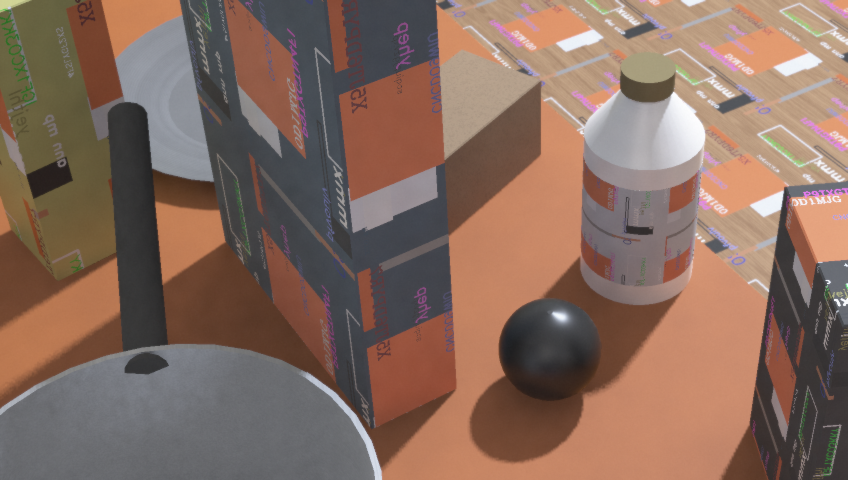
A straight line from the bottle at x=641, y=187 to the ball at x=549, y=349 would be 108 millimeters long.
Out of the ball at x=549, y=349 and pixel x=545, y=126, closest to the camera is the ball at x=549, y=349.
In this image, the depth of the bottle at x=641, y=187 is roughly 790 millimeters.
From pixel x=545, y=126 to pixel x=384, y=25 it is 372 millimeters.
